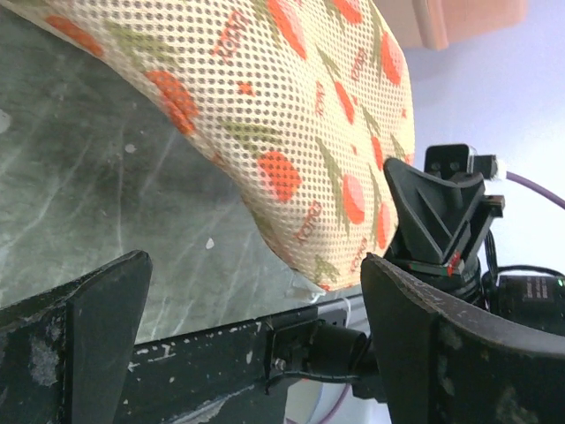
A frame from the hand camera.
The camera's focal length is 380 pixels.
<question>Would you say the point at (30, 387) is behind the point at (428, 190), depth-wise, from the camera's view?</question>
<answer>No.</answer>
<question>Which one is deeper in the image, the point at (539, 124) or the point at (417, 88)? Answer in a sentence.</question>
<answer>When the point at (417, 88) and the point at (539, 124) are compared by camera distance, the farther is the point at (417, 88).</answer>
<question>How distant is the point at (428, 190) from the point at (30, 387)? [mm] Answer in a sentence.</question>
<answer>The Euclidean distance from the point at (30, 387) to the point at (428, 190) measures 261 millimeters.</answer>
